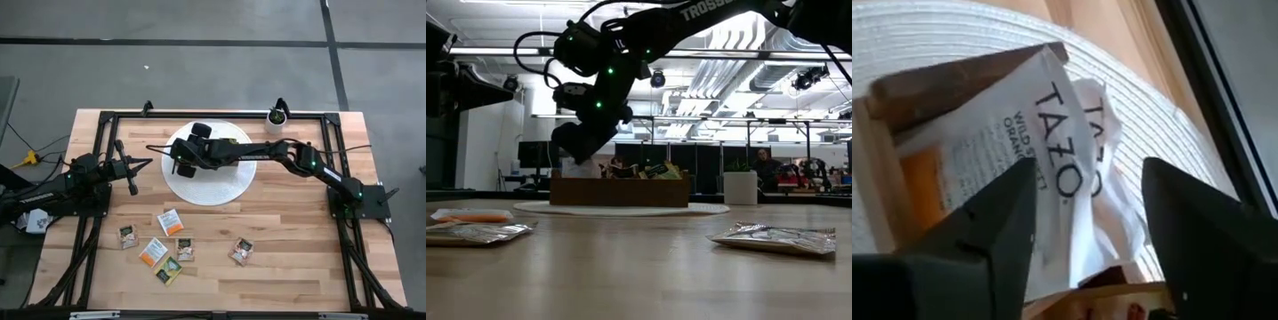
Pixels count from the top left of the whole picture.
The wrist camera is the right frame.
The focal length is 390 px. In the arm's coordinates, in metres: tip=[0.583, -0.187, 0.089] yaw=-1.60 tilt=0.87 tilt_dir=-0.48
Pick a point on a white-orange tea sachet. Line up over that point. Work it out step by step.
White-orange tea sachet: pixel (1011, 148)
Spot straight below the gripper: (1098, 173)
Error right in the picture ≈ -0.021 m
Error up in the picture ≈ 0.007 m
Picture right, in the arm's axes = (cos(yaw), sin(yaw)) = (cos(-1.60), sin(-1.60)) = (-0.029, -1.000)
Picture up, in the arm's axes = (-sin(yaw), cos(yaw)) = (1.000, -0.029)
Move = error right * picture right + error up * picture up = -0.021 * (-0.029, -1.000) + 0.007 * (1.000, -0.029) = (0.008, 0.021) m
New position = tip + move = (0.583, -0.187) + (0.008, 0.021) = (0.591, -0.166) m
Length of the move = sqrt(0.008^2 + 0.021^2) = 0.022 m
Lined up already (within 0.02 m)? 0.022 >= 0.02, so no
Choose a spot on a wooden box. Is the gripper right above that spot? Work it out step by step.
Wooden box: pixel (881, 159)
Spot straight below the gripper: (1098, 173)
Error right in the picture ≈ -0.054 m
Error up in the picture ≈ 0.004 m
Picture right, in the arm's axes = (cos(yaw), sin(yaw)) = (cos(-1.60), sin(-1.60)) = (-0.029, -1.000)
Picture up, in the arm's axes = (-sin(yaw), cos(yaw)) = (1.000, -0.029)
Move = error right * picture right + error up * picture up = -0.054 * (-0.029, -1.000) + 0.004 * (1.000, -0.029) = (0.006, 0.054) m
New position = tip + move = (0.583, -0.187) + (0.006, 0.054) = (0.589, -0.133) m
Length of the move = sqrt(0.006^2 + 0.054^2) = 0.054 m
Lined up (within 0.02 m)? 0.054 >= 0.02, so no
